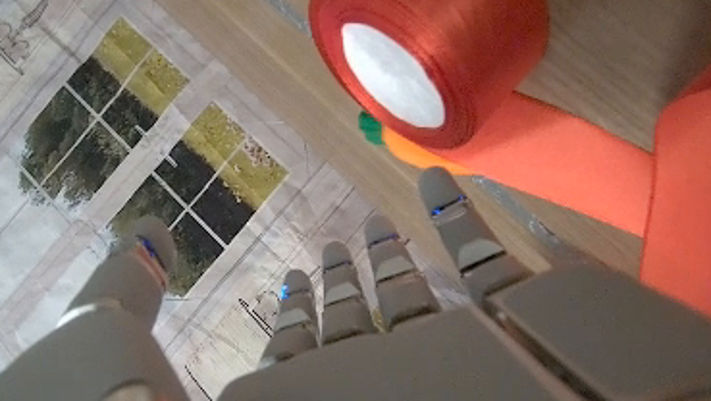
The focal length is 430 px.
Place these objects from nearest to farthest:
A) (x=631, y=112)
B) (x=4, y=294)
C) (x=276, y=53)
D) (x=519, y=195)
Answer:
(x=631, y=112)
(x=519, y=195)
(x=276, y=53)
(x=4, y=294)

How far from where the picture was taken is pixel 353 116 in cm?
39.7

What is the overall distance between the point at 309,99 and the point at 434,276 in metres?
0.267

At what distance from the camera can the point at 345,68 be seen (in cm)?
22.8

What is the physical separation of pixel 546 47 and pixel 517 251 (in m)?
0.201

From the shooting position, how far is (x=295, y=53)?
15.06 inches

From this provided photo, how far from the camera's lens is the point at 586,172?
233mm

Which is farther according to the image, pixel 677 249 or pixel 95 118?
pixel 95 118

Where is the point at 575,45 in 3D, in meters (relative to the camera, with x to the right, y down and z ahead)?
(0.078, -0.052, 0.192)

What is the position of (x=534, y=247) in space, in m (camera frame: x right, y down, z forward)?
(0.122, 0.033, 0.347)

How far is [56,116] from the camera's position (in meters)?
0.558

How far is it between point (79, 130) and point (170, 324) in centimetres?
29.6

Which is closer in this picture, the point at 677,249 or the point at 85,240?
the point at 677,249

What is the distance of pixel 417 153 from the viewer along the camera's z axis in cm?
28.5

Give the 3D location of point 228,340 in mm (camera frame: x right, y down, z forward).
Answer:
(-162, 164, 517)

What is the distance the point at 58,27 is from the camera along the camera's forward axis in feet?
1.922

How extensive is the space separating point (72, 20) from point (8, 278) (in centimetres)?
36.9

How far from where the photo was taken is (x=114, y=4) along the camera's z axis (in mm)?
598

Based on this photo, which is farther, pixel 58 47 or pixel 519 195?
pixel 58 47

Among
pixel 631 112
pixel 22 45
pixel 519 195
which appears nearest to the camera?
pixel 631 112

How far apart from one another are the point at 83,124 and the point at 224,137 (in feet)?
0.703

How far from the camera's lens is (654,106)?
0.189 meters

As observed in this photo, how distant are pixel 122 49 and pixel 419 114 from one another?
1.809 ft
